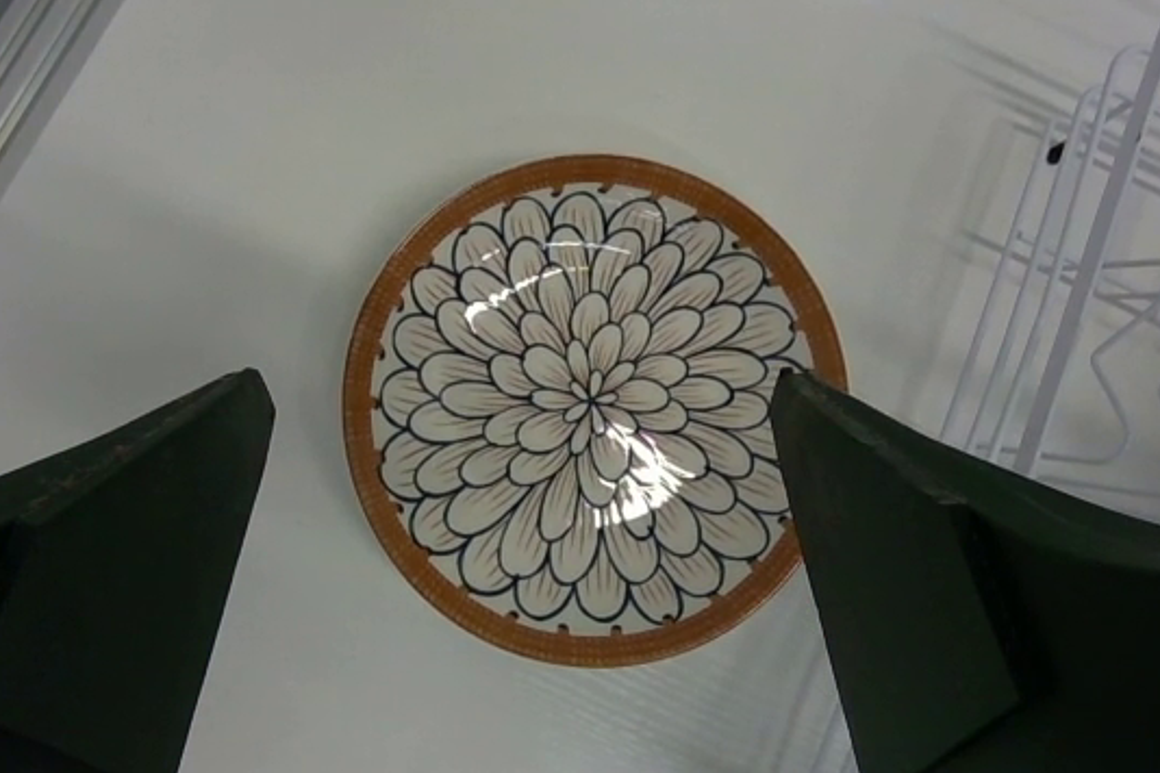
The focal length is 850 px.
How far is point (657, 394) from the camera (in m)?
0.365
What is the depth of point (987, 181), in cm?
40.4
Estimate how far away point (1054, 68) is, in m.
0.416
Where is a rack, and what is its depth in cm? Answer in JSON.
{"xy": [1098, 385], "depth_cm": 39.2}
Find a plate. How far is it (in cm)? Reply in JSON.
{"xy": [572, 350], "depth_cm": 36.5}
